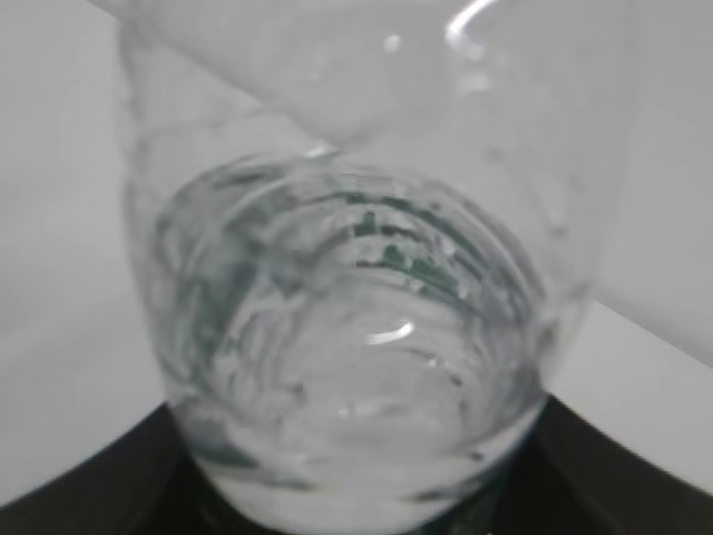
Between pixel [677, 235] and pixel [152, 429], the one that lies farther from the camera is pixel [677, 235].
From the viewpoint of this photo, pixel [573, 414] is 90 millimeters away.
The distance between the lens and pixel [116, 239] is 403 millimeters.
